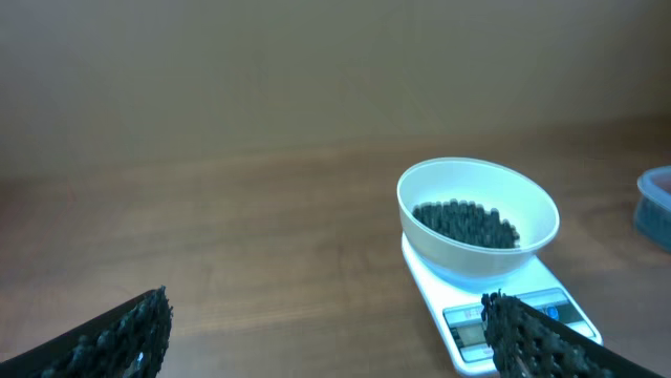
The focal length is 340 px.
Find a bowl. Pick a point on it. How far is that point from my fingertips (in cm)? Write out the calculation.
Where the fingertips would meet: at (333, 310), depth ≈ 9.5 cm
Bowl: at (477, 214), depth ≈ 42.5 cm
Ahead = object depth - fingertip depth = 42.5 - 9.5 = 33.0 cm
Right of the fingertips ≈ 17.7 cm
Down from the fingertips ≈ -0.3 cm
Straight-line distance = √(ahead² + right² + down²) = √(33.0² + 17.7² + (-0.3)²) = 37.4 cm
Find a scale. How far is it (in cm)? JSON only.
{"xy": [466, 319], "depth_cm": 34.1}
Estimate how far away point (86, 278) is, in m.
0.414
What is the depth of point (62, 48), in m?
0.510
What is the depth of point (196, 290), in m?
0.399
